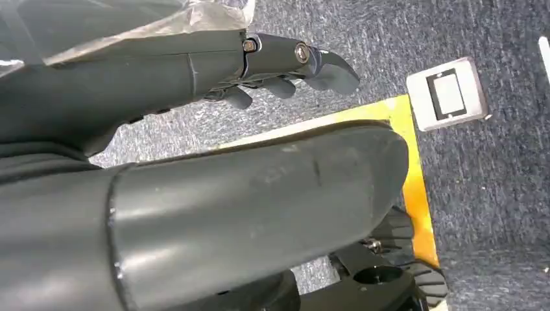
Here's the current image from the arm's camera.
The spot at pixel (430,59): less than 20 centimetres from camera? No
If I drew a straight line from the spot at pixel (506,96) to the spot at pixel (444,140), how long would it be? Around 10.8 centimetres.
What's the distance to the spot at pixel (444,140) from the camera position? It's roughly 48.0 centimetres from the lens.
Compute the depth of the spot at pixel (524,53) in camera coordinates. The depth is 42.4 centimetres.
